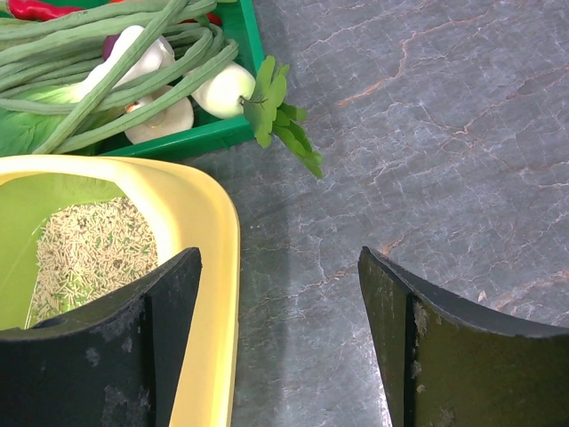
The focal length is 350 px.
Estimate the camera's range to the point at column 212, row 292. A rough figure will do. Tell me briefly.
10 inches.
quick check: the point at column 53, row 334 or the point at column 306, row 359 closer to cam? Reply in plain English.
The point at column 53, row 334, by the look of it.
Which one is less deep in the scene, the point at column 341, row 332 or the point at column 221, row 355? Tell me briefly.
It's the point at column 221, row 355.
I wonder if the point at column 300, row 230 is further away from the camera than the point at column 212, row 343. Return a boolean.
True
What's the 3D distance the point at column 212, row 292 to the point at column 221, row 355? A rough figure will do. Tell me briefly.
About 2 inches.
What's the straight distance from the point at column 212, row 343 over to the point at column 341, row 332? A rough figure will do. Tell me briefly.
Roughly 5 inches.
How far do you reckon the point at column 53, row 334 is from the point at column 306, row 359? A rough figure will do. Tell me briefly.
That's roughly 12 inches.
